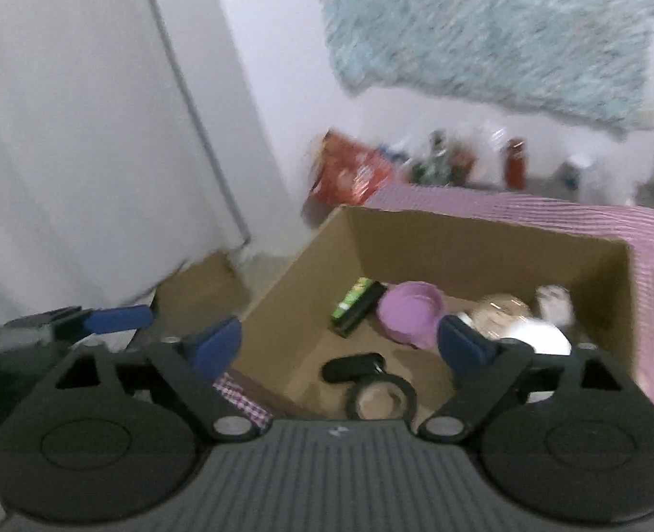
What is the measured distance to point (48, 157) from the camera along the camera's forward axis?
32.59 inches

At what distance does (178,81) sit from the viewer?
1.13m

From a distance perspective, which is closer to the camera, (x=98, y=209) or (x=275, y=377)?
(x=275, y=377)

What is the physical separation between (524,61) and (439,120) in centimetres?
45.1

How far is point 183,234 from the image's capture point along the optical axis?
1.35 metres

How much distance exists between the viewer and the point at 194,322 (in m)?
1.29

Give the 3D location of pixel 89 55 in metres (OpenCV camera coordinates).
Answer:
(-0.785, -0.661, 0.819)

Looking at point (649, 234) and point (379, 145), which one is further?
point (379, 145)

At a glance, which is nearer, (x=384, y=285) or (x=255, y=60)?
(x=384, y=285)

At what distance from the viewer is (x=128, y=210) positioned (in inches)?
44.21

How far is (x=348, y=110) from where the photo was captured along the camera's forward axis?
149.0 centimetres

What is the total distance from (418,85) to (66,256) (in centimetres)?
145.6

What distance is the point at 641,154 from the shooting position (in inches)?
37.48

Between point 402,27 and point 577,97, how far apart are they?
28.42 inches

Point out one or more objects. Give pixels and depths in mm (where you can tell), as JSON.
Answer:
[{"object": "black case", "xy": [353, 367], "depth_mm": 399}, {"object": "purple bowl", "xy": [410, 314], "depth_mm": 428}, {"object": "tape roll", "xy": [382, 397]}, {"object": "open cardboard box", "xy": [478, 244], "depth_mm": 379}, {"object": "white-lidded jar", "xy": [538, 341]}]

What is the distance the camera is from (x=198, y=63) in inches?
40.38

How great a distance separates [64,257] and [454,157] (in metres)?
1.57

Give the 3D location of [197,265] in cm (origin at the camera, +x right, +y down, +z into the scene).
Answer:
(-54.4, 0.3, 143.4)
